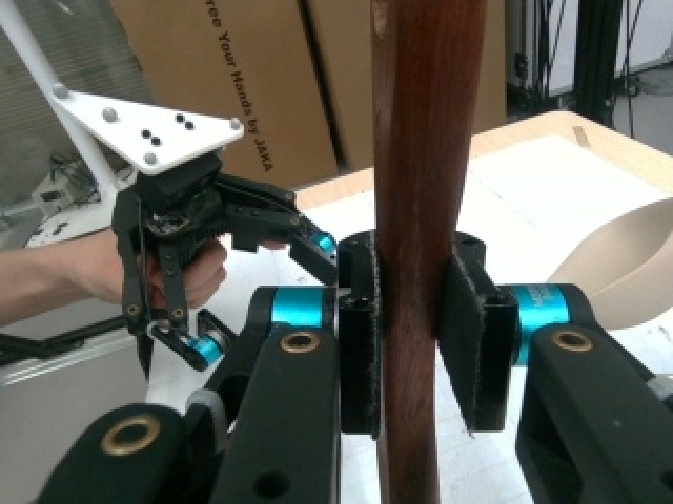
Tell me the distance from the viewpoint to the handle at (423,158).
about 7.8 cm

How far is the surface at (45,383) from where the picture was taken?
about 142.7 cm

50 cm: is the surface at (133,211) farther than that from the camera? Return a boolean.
false

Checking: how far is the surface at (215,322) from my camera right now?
about 25.2 cm

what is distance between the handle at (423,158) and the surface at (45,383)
about 167.3 cm

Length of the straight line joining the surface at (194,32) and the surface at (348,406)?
about 185.3 cm

